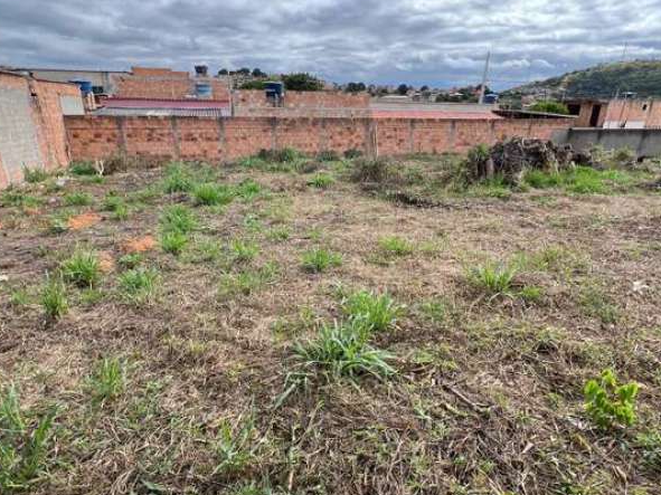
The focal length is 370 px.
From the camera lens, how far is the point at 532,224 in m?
5.25

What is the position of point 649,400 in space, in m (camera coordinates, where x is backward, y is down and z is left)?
(-2.06, 0.84, -1.74)

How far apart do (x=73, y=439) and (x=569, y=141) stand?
17.4m

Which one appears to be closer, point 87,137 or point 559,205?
point 559,205

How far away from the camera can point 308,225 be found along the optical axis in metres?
5.20

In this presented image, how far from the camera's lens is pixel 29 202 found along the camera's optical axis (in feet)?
19.5

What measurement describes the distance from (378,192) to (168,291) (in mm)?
4713

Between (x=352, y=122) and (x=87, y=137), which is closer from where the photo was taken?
(x=87, y=137)

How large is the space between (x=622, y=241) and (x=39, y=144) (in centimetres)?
1071

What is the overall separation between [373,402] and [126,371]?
147 cm

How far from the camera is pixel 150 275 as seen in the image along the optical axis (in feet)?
11.1

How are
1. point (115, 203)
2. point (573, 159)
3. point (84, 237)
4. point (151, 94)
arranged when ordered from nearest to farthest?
point (84, 237) → point (115, 203) → point (573, 159) → point (151, 94)

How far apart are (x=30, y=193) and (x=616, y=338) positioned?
27.8ft

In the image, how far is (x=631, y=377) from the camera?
2245 millimetres

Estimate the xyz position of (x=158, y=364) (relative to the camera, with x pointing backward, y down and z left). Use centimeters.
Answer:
(-231, 73, 108)

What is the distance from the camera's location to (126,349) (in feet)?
8.00

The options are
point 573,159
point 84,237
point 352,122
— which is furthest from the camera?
point 352,122

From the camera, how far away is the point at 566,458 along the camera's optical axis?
1.71 meters

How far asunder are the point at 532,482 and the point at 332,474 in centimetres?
86

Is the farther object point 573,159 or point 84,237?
point 573,159

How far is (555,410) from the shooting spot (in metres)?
1.98

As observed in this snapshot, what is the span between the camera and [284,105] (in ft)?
57.8

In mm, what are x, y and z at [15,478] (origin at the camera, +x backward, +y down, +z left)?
(-1506, 951, 1296)
